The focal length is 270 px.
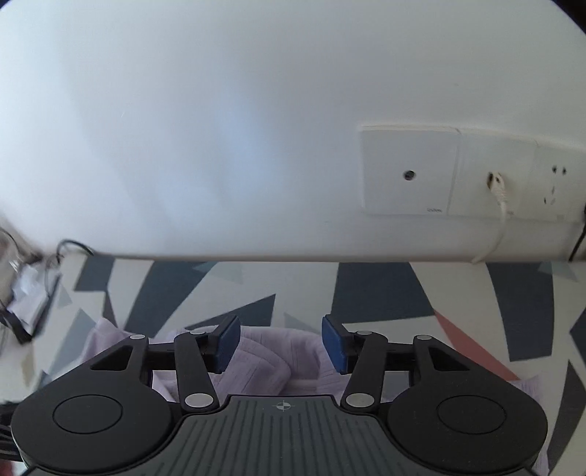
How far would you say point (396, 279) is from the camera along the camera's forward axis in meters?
0.260

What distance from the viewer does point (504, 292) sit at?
211 mm

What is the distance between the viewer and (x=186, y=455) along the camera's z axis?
0.127ft

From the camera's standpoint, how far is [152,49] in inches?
6.21

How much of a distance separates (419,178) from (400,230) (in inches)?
2.58

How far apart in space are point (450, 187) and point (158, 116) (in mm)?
271

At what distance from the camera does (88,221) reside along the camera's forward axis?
0.367 meters

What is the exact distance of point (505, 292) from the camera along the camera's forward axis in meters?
0.210

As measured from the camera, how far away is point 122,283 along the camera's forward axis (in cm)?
35.9

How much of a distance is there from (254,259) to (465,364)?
0.290 metres

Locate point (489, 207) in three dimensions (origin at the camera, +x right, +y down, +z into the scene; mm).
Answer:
(200, -46, 205)

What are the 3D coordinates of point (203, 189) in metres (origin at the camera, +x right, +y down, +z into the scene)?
(-0.080, -0.068, 0.273)

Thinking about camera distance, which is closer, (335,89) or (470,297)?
(335,89)

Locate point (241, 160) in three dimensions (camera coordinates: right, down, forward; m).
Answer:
(-0.035, -0.086, 0.238)

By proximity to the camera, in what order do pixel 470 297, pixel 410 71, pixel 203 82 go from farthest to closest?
pixel 470 297, pixel 203 82, pixel 410 71

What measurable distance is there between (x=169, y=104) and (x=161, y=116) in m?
0.017

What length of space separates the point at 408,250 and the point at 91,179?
397 mm

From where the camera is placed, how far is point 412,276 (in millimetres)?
257

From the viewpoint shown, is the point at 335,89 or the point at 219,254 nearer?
the point at 335,89

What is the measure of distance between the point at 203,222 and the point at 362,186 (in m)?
0.183

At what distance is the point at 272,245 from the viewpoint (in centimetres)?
31.6

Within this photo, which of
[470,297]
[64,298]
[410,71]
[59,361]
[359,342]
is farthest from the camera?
[64,298]

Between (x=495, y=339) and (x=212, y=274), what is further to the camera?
(x=212, y=274)
